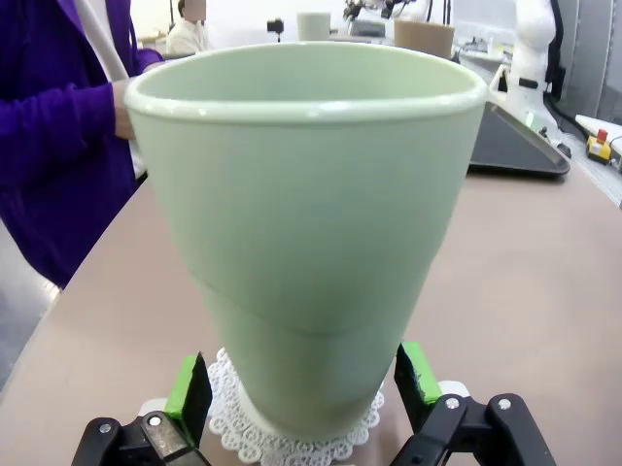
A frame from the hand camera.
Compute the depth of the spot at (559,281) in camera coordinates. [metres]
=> 0.224 metres.
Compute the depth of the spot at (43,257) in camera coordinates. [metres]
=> 0.460 metres.
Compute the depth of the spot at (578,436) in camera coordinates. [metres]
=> 0.128 metres.
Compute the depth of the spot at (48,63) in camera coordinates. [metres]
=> 0.354 metres.
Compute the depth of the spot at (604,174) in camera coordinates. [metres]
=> 0.733 metres.
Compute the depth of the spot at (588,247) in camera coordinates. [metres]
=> 0.256 metres.
